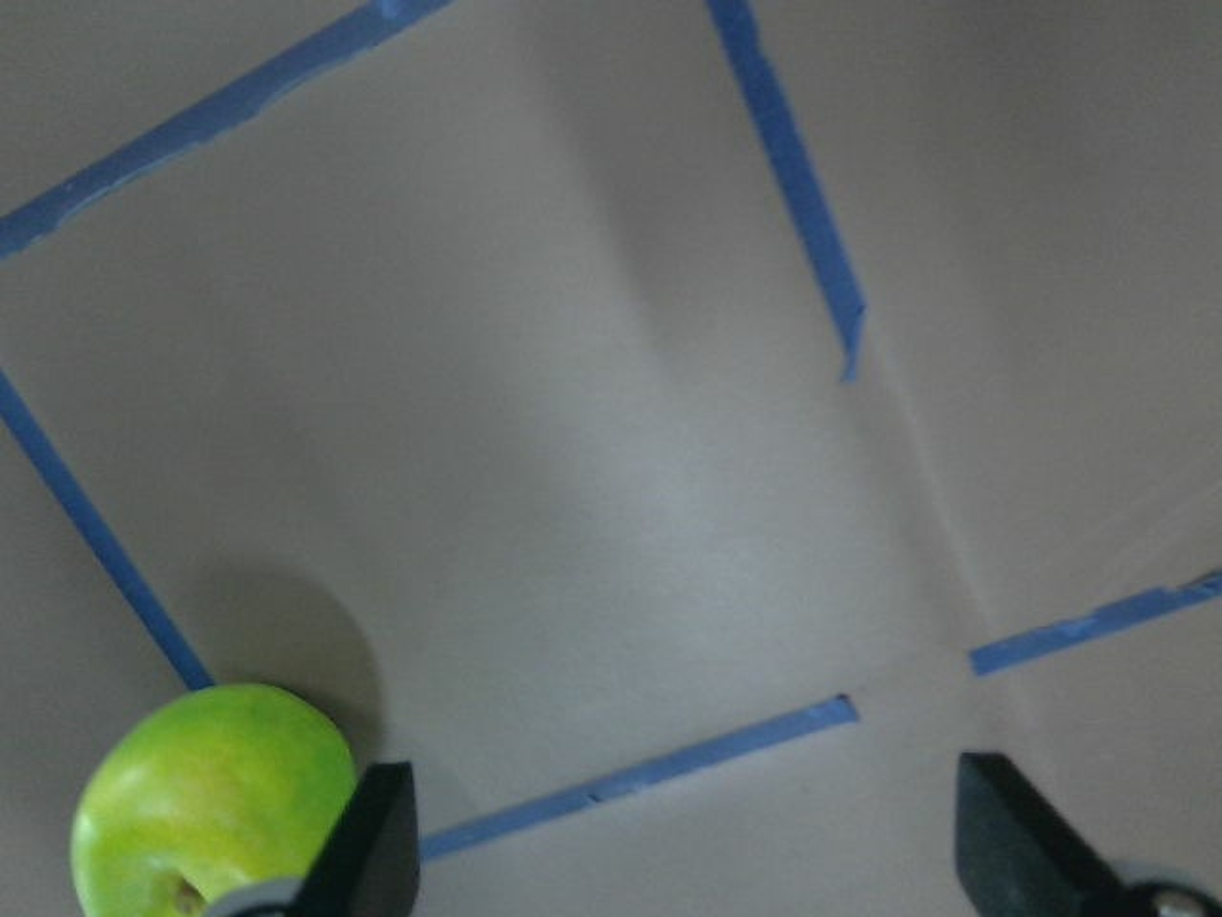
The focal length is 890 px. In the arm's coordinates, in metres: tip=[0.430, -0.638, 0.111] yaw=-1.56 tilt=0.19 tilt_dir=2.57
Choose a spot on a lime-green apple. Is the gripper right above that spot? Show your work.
Lime-green apple: pixel (222, 793)
Spot straight below the gripper: (693, 547)
Gap right in the image ≈ -0.130 m
Gap up in the image ≈ -0.054 m
Image right, in the arm's axes = (cos(yaw), sin(yaw)) = (cos(-1.56), sin(-1.56)) = (0.011, -1.000)
Image up, in the arm's axes = (-sin(yaw), cos(yaw)) = (1.000, 0.011)
Move = gap right × image right + gap up × image up = -0.130 × (0.011, -1.000) + (-0.054) × (1.000, 0.011) = (-0.055, 0.129) m
Goal = tip + move = (0.430, -0.638) + (-0.055, 0.129) = (0.375, -0.509) m
Distance to move = √((-0.055)² + 0.129²) = 0.140 m
Lined up (within 0.02 m)? 0.140 ≥ 0.02, so no
